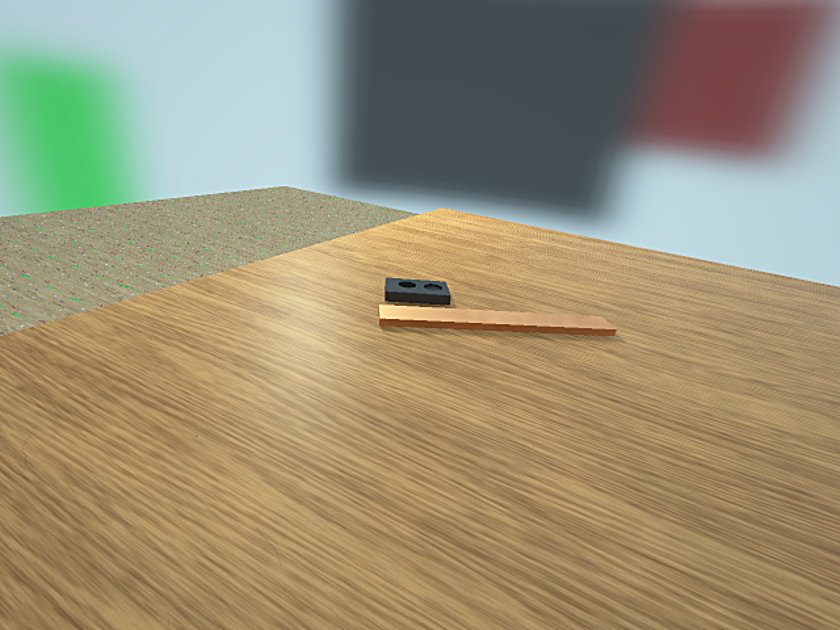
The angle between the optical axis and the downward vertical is 65°.
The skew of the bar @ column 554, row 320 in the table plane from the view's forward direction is 81°.
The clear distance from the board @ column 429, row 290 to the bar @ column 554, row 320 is 2.8 cm.
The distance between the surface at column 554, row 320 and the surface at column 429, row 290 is 14.6 cm.
